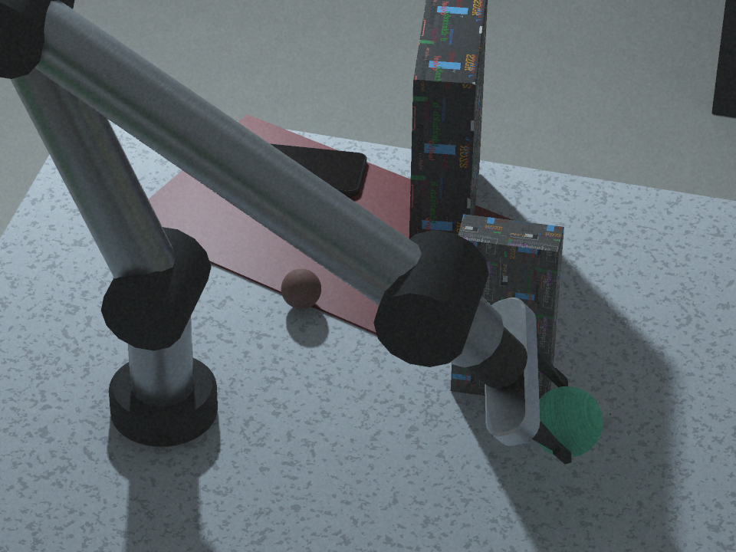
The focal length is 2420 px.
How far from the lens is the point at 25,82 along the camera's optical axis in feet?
6.672

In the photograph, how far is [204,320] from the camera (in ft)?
7.822

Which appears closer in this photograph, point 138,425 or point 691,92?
point 138,425

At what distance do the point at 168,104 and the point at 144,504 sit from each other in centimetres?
40.6

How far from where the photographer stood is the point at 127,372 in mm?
2273

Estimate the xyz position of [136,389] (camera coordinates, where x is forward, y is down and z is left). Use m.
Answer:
(2.238, 0.105, 0.213)

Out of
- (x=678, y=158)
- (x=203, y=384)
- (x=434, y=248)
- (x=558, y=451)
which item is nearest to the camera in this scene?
(x=434, y=248)

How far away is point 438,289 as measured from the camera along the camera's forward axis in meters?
1.931

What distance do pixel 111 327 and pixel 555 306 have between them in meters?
0.406

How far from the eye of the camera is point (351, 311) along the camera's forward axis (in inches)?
94.19

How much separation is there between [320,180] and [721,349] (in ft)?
1.825

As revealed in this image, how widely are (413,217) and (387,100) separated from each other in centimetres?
151.7

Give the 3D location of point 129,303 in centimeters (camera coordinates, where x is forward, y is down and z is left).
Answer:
(214.7, 2.4, 21.1)

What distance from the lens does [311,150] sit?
2580mm

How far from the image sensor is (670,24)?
160.52 inches

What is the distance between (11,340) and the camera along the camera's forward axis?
2360mm

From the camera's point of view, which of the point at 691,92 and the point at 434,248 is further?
the point at 691,92
